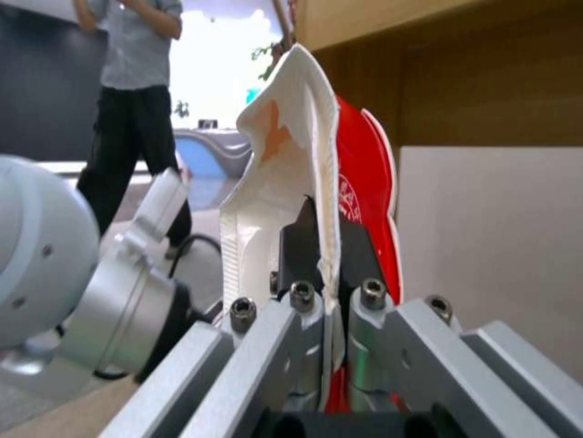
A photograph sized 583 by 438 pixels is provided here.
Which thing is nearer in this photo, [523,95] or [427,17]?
[427,17]

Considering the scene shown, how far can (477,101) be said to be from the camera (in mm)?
613

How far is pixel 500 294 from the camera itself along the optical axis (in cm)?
84.4

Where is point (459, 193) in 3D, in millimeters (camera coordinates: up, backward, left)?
(59, -899, -515)

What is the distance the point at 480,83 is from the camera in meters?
0.606

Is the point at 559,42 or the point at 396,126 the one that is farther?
the point at 396,126

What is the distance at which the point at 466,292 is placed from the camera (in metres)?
0.909

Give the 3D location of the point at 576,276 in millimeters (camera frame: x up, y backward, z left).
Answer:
(-109, -724, -711)

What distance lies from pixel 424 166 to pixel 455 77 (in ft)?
1.154

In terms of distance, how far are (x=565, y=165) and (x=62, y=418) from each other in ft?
4.478

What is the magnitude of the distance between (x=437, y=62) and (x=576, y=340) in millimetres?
635

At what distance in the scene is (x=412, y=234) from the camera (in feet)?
3.337

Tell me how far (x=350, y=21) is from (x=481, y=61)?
1.098 feet

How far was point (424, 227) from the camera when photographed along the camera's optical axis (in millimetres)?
986

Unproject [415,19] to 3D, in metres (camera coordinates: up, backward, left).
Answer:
(0.194, -0.379, -0.160)

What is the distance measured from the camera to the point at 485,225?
2.805 feet

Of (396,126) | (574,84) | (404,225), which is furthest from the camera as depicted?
(404,225)

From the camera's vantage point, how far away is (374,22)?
0.425 meters

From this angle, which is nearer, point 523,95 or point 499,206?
point 523,95

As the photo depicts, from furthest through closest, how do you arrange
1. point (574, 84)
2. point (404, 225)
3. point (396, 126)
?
point (404, 225)
point (396, 126)
point (574, 84)

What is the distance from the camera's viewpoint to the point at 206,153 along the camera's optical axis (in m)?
5.092

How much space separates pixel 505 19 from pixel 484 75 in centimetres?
8.8

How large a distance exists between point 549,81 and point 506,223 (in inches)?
14.89
